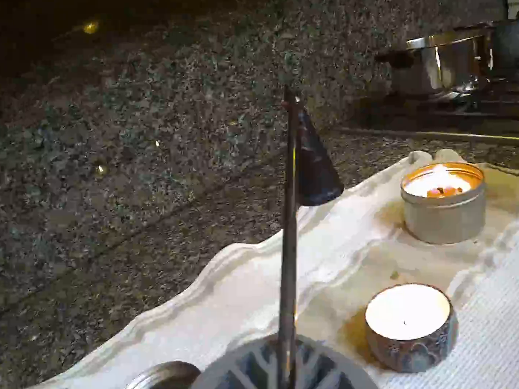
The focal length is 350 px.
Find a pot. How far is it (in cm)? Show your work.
Position in the image: (447, 66)
Endpoints: (391, 78), (492, 56)
Span in pixels = sqrt((492 - 391)**2 + (78 - 56)**2) = 103 px
Actual span ~ 18.6 cm
Depth = focal length * actual span / span in pixels = 350 * 18.6 / 103 = 63.2 cm
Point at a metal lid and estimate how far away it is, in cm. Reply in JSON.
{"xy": [171, 377], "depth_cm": 28.1}
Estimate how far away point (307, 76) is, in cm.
72.3
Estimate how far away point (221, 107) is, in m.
0.626
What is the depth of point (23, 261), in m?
0.491
